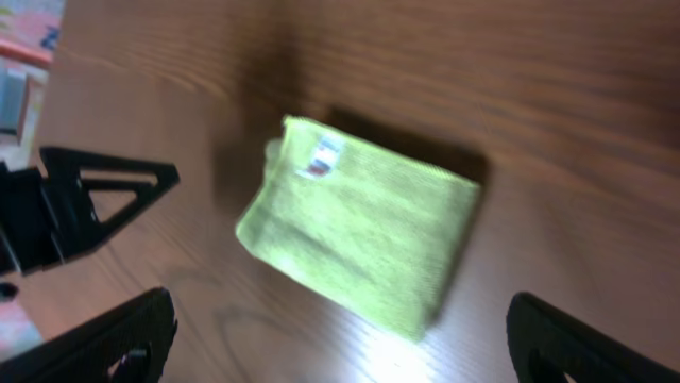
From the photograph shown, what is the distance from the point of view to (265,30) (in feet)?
1.136

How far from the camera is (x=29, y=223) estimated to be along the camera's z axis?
7.81 inches

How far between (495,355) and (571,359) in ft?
0.566

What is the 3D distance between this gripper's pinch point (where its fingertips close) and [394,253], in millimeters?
126

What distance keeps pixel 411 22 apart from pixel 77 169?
9.95 inches

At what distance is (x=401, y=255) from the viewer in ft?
0.700

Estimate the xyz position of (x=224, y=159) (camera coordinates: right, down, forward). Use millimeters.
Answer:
(-117, -32, 360)

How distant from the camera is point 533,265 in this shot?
0.209 meters

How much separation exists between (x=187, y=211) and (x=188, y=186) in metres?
0.028

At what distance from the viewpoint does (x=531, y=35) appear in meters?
0.220

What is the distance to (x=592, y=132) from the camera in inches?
7.84

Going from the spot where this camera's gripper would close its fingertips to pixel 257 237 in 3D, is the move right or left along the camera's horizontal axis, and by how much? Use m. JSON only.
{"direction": "left", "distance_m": 0.061}

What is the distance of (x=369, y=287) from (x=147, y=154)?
1.167 feet

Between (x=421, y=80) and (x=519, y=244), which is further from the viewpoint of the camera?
(x=421, y=80)

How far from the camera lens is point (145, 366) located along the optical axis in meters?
0.085

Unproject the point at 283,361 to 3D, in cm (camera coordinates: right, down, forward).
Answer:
(-4.7, 15.0, 30.1)

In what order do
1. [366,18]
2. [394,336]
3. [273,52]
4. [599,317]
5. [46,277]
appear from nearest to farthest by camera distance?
1. [599,317]
2. [394,336]
3. [366,18]
4. [273,52]
5. [46,277]

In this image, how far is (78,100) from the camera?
55.4 cm

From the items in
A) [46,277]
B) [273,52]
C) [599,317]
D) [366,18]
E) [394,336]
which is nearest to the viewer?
[599,317]

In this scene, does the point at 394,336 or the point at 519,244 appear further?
the point at 394,336

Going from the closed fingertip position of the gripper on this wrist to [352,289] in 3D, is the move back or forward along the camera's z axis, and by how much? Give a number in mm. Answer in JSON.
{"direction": "forward", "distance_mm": 133}

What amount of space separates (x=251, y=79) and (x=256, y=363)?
27.5 centimetres

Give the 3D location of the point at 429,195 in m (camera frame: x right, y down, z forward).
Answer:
(0.055, 0.003, 0.206)

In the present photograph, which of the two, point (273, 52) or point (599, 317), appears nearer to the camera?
point (599, 317)

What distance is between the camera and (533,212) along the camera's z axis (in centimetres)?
21.1

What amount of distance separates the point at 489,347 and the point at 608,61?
18.6 cm

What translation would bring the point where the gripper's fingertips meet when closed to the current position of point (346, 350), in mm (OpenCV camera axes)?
(8, 91, 175)
